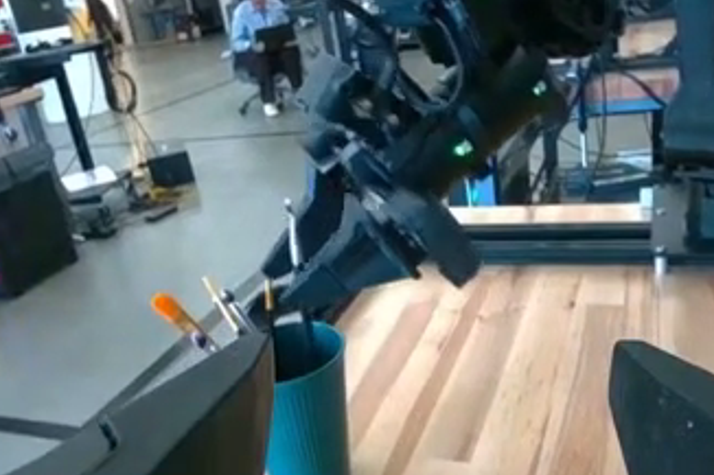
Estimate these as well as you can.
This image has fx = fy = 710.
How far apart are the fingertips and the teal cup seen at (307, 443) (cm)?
roughly 36.9 cm
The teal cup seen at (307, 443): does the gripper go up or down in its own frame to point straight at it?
down
